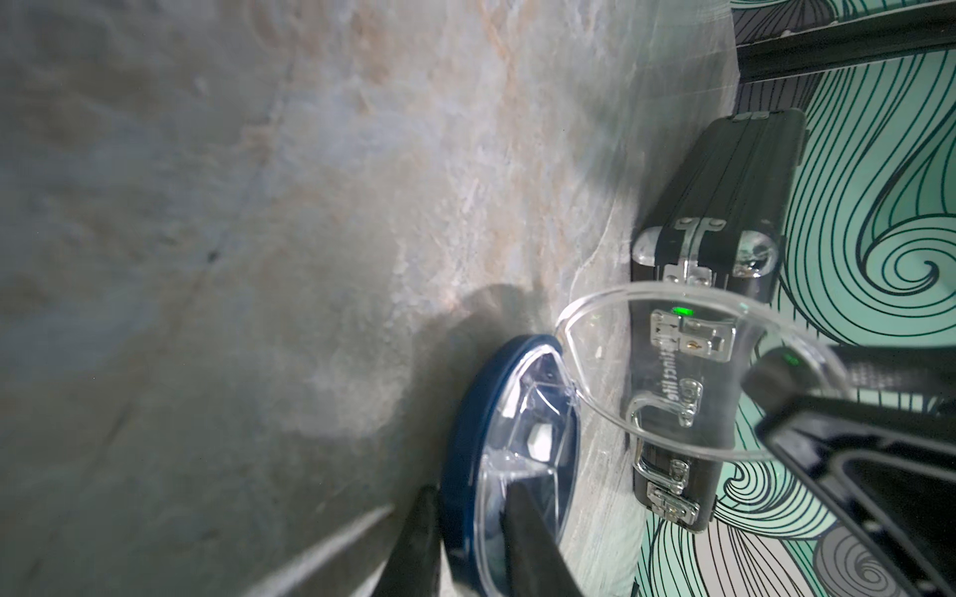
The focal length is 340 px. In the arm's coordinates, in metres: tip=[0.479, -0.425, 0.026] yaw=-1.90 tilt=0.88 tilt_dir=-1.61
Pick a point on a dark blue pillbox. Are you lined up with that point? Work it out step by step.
Dark blue pillbox: at (465, 440)
Spot straight below the gripper: (472, 491)
Error right in the picture ≈ -0.002 m
Error up in the picture ≈ 0.016 m
Picture right, in the arm's axes = (cos(yaw), sin(yaw)) = (cos(-1.90), sin(-1.90)) = (-0.323, -0.946)
Picture up, in the arm's axes = (-sin(yaw), cos(yaw)) = (0.946, -0.323)
Move = error right · picture right + error up · picture up = -0.002 · (-0.323, -0.946) + 0.016 · (0.946, -0.323) = (0.016, -0.003) m
Target = tip + move = (0.479, -0.425) + (0.016, -0.003) = (0.495, -0.428) m
Length of the move = √(0.016² + (-0.003)²) = 0.016 m
Lined up (within 0.02 m)? 0.016 < 0.02, so yes
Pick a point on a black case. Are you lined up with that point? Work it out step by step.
Black case: at (724, 181)
Spot straight below the gripper: (472, 491)
Error right in the picture ≈ 0.205 m
Error up in the picture ≈ 0.090 m
Picture right, in the arm's axes = (cos(yaw), sin(yaw)) = (cos(-1.90), sin(-1.90)) = (-0.323, -0.946)
Picture up, in the arm's axes = (-sin(yaw), cos(yaw)) = (0.946, -0.323)
Move = error right · picture right + error up · picture up = 0.205 · (-0.323, -0.946) + 0.090 · (0.946, -0.323) = (0.019, -0.223) m
Target = tip + move = (0.479, -0.425) + (0.019, -0.223) = (0.498, -0.648) m
Length of the move = √(0.019² + (-0.223)²) = 0.224 m
Lined up (within 0.02 m)? 0.224 ≥ 0.02, so no
